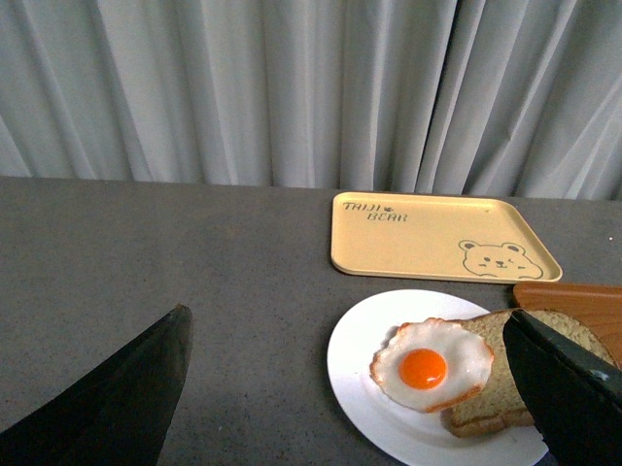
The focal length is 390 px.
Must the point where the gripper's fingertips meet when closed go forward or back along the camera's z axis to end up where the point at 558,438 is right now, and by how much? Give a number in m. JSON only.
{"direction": "back", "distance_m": 0.021}

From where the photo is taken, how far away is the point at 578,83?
0.593 metres

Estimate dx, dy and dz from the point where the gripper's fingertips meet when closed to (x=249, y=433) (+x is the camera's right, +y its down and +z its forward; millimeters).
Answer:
(-60, 141, 220)

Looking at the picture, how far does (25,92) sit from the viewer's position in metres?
0.666

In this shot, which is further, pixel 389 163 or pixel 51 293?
pixel 389 163

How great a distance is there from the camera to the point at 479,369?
1.096 ft

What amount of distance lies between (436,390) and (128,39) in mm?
646

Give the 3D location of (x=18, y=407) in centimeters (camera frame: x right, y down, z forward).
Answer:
(-26.0, 15.1, 34.3)

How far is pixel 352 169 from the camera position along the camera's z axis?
699mm

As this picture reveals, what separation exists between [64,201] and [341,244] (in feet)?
1.712

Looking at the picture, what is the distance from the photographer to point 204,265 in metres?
0.527

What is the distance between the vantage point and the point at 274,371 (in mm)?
377

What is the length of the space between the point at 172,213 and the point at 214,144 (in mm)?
140

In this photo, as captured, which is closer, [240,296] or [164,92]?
[240,296]

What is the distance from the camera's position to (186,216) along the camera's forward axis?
0.659 m

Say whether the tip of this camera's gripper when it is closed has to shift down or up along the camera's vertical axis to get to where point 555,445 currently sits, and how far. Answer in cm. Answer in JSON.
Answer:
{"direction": "down", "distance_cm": 2.3}

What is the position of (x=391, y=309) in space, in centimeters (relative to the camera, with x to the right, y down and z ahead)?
(9.0, 7.9, 43.4)

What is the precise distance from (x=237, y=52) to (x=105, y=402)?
660mm

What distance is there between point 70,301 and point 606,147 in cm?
86.5

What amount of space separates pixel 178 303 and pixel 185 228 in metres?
0.185

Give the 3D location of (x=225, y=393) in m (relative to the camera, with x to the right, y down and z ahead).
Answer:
(-0.078, 0.142, 0.354)

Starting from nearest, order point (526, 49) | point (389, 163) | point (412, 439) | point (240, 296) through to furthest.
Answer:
point (412, 439), point (240, 296), point (526, 49), point (389, 163)

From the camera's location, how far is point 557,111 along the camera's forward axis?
62.8 centimetres

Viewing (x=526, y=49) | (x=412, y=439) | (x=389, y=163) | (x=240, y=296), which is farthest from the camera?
(x=389, y=163)

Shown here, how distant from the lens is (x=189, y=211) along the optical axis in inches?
26.51

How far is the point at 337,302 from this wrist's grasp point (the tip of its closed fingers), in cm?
36.8

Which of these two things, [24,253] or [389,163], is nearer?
[24,253]
